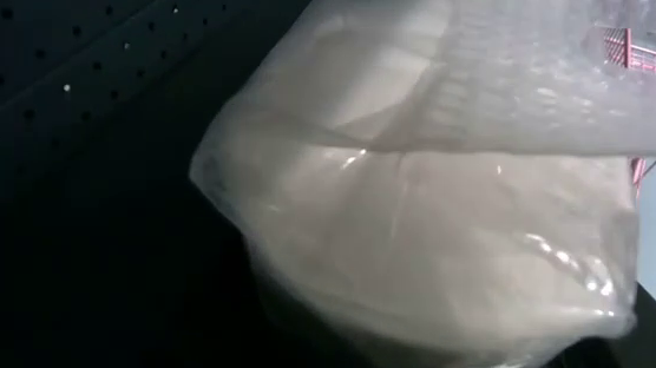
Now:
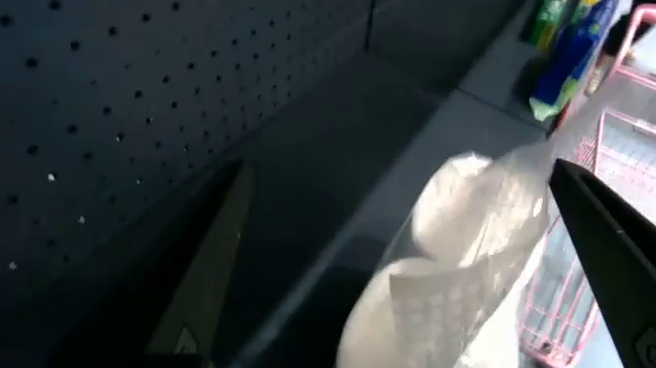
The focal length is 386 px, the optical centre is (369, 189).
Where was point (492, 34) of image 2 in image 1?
out of view
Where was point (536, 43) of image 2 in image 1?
out of view
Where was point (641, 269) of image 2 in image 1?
on the gripper
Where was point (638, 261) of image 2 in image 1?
on the gripper
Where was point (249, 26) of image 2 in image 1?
out of view
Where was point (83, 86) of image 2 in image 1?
out of view
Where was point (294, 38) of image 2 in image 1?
out of view
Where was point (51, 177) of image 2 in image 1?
out of view
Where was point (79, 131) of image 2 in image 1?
out of view
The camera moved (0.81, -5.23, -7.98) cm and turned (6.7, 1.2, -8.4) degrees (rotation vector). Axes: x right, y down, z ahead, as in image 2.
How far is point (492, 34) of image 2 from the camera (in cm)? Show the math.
In image 1: out of view, so can't triangulate
Depth ≈ 66.7 cm
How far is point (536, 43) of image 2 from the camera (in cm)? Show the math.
In image 1: out of view, so can't triangulate
Depth ≈ 65.1 cm
